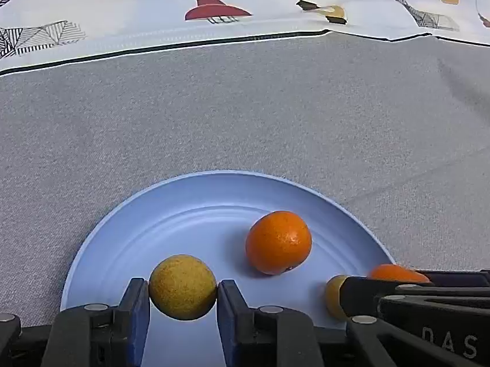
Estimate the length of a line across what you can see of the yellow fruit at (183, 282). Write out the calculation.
Physical span ≈ 2.4 cm
Edge pixels: (183, 254), (183, 320)
Span in pixels = 320 - 254 = 66 px
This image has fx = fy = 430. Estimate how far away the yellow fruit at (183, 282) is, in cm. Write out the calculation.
Depth = focal length * physical span / span in pixels = 430 * 2.4 / 66 = 15.6 cm
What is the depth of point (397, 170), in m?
0.338
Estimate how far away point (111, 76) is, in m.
0.358
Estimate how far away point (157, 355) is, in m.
0.215
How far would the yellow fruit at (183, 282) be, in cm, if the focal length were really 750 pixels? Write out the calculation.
Depth = focal length * physical span / span in pixels = 750 * 2.4 / 66 = 27.3 cm
